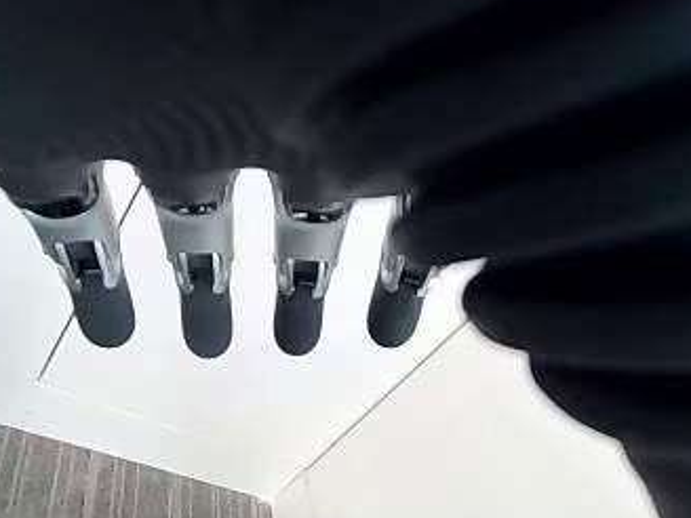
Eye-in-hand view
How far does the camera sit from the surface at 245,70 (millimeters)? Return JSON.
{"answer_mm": 71}

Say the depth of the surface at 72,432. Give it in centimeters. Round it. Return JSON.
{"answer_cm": 78}

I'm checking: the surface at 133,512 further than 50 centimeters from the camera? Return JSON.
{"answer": true}

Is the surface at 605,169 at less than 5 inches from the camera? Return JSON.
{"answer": true}

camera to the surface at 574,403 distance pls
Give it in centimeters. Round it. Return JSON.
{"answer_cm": 9}

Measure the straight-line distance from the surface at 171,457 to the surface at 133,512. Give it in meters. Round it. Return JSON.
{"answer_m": 0.09}

